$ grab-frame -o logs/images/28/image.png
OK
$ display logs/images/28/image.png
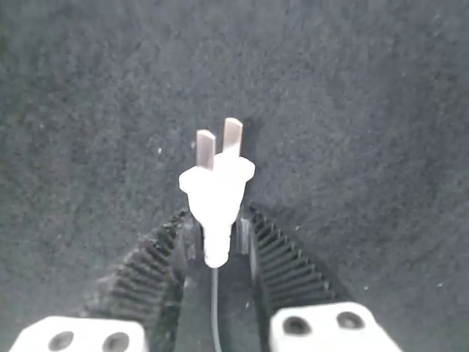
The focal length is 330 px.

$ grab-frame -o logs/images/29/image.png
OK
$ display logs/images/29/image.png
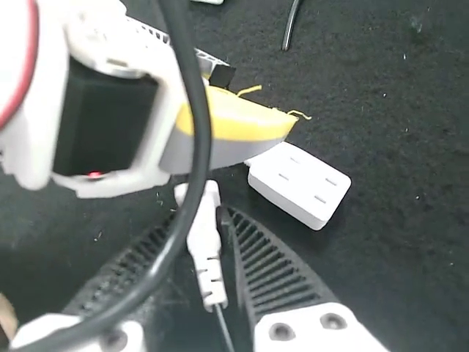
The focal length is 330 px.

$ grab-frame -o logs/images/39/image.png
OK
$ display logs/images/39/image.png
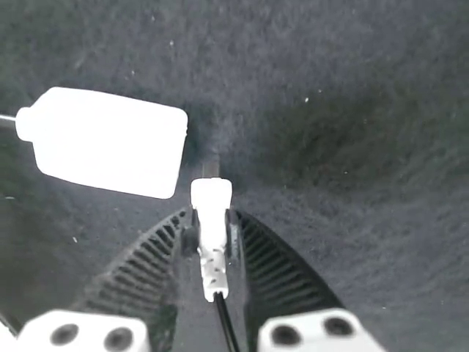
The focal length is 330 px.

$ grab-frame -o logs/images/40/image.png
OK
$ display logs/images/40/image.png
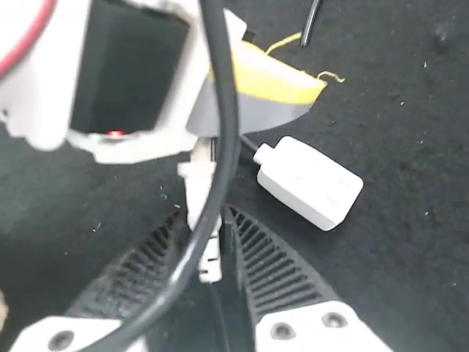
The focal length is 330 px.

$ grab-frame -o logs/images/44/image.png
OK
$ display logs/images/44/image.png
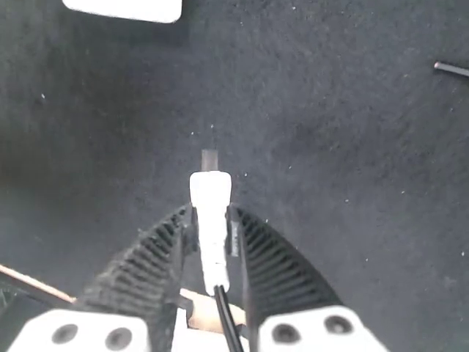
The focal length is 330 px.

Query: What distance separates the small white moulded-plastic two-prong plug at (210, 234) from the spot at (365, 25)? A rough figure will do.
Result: 120 mm.
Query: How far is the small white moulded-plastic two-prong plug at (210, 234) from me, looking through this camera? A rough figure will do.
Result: 126 mm.
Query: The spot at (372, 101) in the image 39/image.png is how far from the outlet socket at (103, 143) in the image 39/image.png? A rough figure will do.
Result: 90 mm.
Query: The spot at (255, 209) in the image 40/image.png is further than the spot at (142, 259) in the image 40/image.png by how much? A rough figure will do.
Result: 82 mm.
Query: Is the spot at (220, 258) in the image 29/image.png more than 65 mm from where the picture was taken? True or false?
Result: True.
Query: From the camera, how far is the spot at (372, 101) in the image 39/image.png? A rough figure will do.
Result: 112 mm.
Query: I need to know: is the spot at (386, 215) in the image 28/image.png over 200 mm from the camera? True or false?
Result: False.
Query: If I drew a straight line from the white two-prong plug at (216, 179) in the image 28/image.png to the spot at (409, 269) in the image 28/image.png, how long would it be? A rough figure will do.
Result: 83 mm.
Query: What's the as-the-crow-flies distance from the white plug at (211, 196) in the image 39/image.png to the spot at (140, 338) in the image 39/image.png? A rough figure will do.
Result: 58 mm.
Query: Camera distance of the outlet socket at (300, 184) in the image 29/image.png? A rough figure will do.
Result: 169 mm.
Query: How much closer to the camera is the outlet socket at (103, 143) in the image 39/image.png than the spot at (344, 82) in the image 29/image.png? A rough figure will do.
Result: 116 mm.
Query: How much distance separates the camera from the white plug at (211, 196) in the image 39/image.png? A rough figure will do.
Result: 122 mm.
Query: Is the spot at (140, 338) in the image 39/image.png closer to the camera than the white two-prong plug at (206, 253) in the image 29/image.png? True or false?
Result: True.
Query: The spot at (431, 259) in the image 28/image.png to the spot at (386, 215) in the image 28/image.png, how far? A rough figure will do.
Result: 27 mm.
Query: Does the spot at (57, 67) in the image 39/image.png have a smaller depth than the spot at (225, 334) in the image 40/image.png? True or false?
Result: True.
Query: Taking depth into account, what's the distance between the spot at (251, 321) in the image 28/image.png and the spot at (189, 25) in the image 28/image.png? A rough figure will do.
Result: 109 mm.
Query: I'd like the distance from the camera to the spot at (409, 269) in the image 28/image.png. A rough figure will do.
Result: 126 mm.
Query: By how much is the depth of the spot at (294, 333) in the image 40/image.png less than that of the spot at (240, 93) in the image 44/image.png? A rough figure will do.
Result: 98 mm.
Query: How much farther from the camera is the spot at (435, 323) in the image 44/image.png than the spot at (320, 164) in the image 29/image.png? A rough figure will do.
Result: 56 mm.
